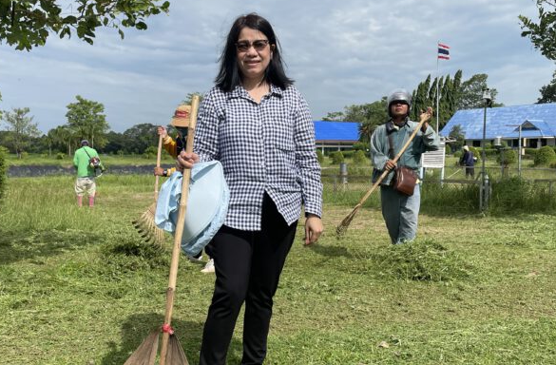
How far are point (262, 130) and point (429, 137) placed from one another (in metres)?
3.63

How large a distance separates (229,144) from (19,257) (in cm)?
423

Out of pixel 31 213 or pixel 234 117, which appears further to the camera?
pixel 31 213

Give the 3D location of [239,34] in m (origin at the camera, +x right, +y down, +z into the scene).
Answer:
(-0.19, -0.70, 2.68)

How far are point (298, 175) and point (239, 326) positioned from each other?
1.61 meters

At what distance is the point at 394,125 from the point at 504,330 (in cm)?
269

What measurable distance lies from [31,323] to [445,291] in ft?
11.0

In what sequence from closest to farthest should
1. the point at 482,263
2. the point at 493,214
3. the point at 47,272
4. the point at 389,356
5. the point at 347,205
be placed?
the point at 389,356 < the point at 47,272 < the point at 482,263 < the point at 493,214 < the point at 347,205

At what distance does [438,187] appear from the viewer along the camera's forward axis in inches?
475

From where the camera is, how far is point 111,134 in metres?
72.8

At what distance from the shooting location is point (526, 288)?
509 centimetres

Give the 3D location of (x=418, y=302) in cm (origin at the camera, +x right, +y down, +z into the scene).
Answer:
(113, 97, 464)

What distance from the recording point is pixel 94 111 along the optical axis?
169ft

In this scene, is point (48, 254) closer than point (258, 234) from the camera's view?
No

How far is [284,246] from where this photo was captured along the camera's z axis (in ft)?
8.82

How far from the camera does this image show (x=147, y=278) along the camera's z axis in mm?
5142

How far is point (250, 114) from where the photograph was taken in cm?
264

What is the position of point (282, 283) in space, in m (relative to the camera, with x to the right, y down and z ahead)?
(0.04, 0.92, 5.11)

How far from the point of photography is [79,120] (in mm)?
51703

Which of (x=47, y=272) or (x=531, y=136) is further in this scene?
(x=531, y=136)

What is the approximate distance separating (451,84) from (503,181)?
6195 centimetres

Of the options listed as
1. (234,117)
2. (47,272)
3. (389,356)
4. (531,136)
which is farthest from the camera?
(531,136)

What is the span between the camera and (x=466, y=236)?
813 centimetres
